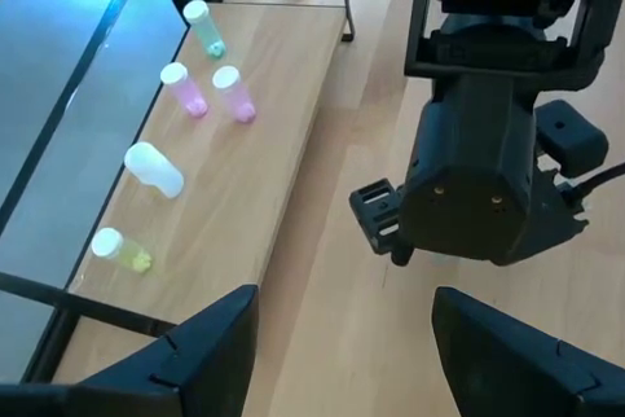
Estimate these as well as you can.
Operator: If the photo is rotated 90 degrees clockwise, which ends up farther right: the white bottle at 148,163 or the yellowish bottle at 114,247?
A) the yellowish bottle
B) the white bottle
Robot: B
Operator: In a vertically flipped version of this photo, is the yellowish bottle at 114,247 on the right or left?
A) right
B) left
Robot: B
